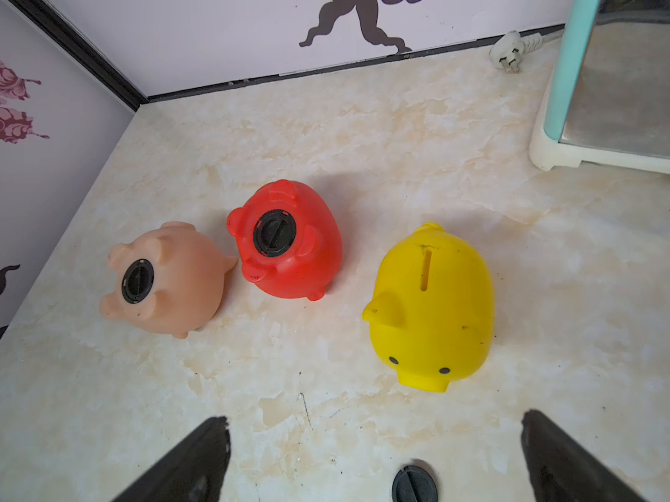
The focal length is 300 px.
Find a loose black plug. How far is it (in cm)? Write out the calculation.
Pixel: (413, 493)
Edge pixels: (393, 501), (436, 488)
Size in the image = sqrt((436 - 393)**2 + (501 - 488)**2) = 45 px
Real size ~ 3.9 cm
Distance = focal length * real size / size in the image = 300 * 3.9 / 45 = 26.0 cm
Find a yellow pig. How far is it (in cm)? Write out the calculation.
Pixel: (429, 303)
Edge pixels: (376, 353), (488, 268)
Size in the image = sqrt((488 - 376)**2 + (353 - 268)**2) = 141 px
Real size ~ 10.3 cm
Distance = focal length * real size / size in the image = 300 * 10.3 / 141 = 21.9 cm
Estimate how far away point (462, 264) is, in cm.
21.9
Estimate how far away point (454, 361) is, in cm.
20.7
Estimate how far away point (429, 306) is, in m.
0.205
